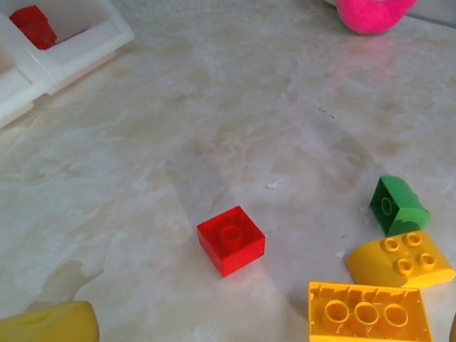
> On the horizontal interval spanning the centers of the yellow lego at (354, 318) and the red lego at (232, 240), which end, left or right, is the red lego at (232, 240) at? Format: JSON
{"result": "left"}
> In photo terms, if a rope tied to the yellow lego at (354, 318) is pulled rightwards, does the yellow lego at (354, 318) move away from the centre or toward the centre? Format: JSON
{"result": "away from the centre"}
